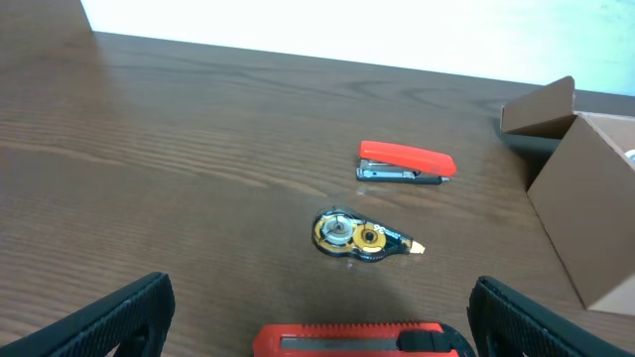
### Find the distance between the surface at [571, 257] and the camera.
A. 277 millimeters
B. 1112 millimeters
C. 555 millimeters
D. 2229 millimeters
A.

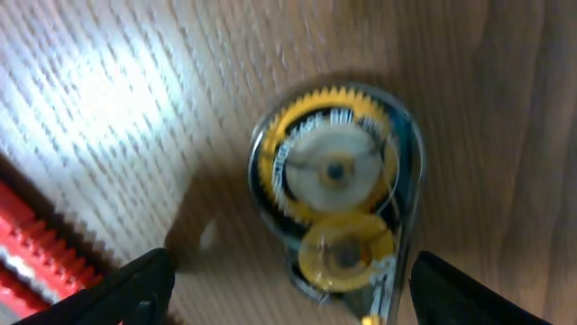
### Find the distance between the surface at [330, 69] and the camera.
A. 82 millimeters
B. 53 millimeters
A.

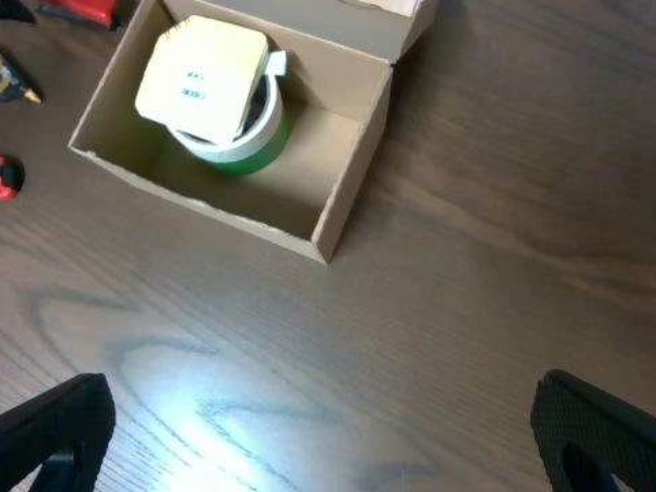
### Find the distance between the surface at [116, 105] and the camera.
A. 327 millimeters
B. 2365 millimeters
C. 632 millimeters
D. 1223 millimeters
A.

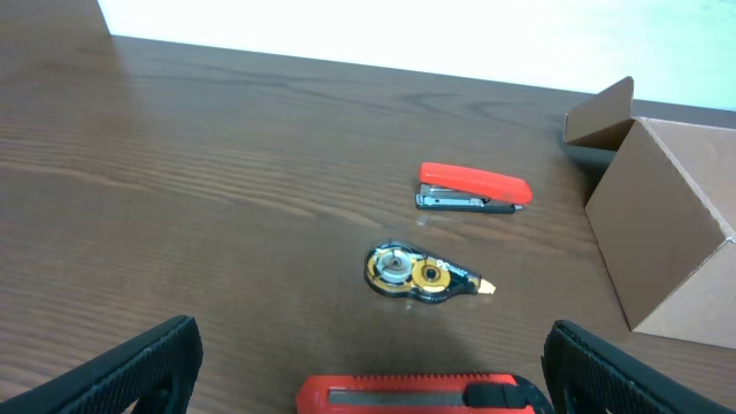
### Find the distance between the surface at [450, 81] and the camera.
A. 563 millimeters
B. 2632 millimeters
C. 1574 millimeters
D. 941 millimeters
A.

